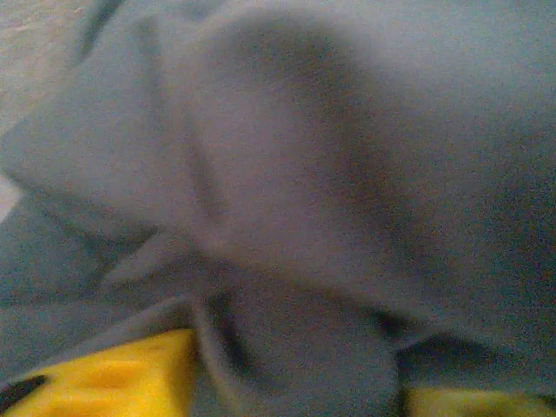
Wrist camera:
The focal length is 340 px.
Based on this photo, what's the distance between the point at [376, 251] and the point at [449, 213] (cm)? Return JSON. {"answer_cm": 1.8}
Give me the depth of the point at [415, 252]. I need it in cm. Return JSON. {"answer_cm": 7.7}
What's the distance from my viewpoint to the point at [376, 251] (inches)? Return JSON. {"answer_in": 3.1}
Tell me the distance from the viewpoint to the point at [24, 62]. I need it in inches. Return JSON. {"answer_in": 7.1}
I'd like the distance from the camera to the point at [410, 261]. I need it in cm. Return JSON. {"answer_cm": 7.7}
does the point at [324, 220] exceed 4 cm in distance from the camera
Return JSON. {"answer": true}
